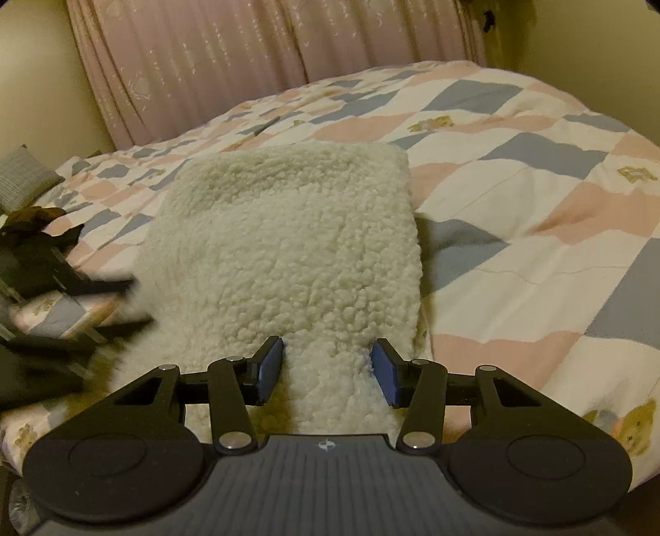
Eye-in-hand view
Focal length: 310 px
closer to camera: pixel <356, 186> or pixel <475, 353>?
pixel <475, 353>
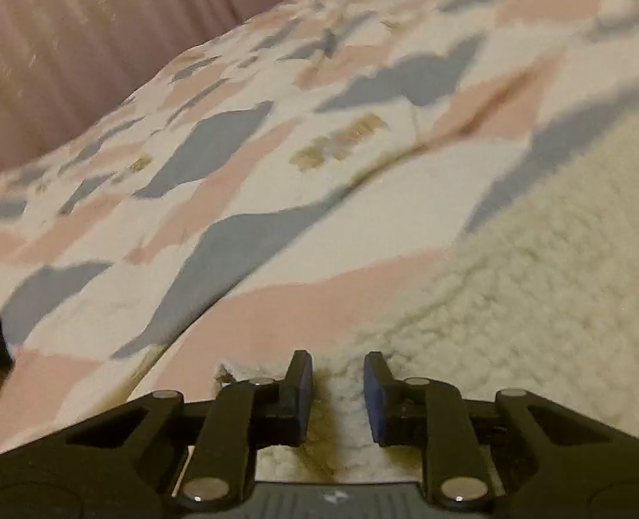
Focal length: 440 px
closer to camera: pixel <444, 139> or pixel <129, 65>?
pixel <444, 139>
